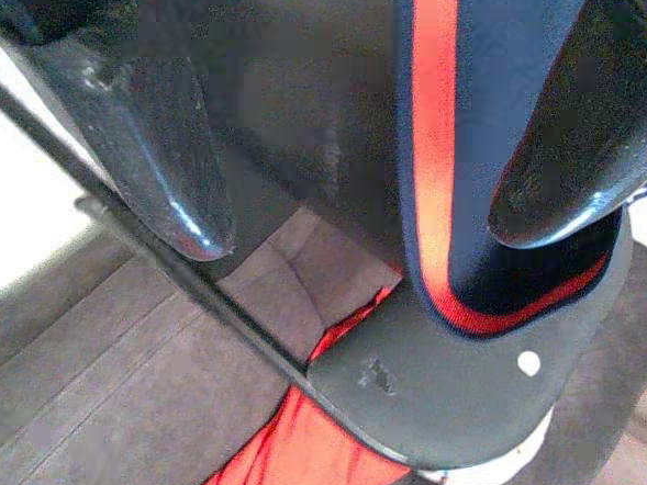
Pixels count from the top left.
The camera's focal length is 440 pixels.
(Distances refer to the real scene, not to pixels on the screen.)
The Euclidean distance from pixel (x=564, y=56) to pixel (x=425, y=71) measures seventy-three millimetres.
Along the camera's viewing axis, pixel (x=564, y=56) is seventy-four millimetres out.
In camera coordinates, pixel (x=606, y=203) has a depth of seventy-seven millimetres.
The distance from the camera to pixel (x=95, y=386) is four hundred forty-three millimetres.
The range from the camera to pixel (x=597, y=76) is sixty-seven millimetres.
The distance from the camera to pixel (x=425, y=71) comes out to one hundred forty-three millimetres.
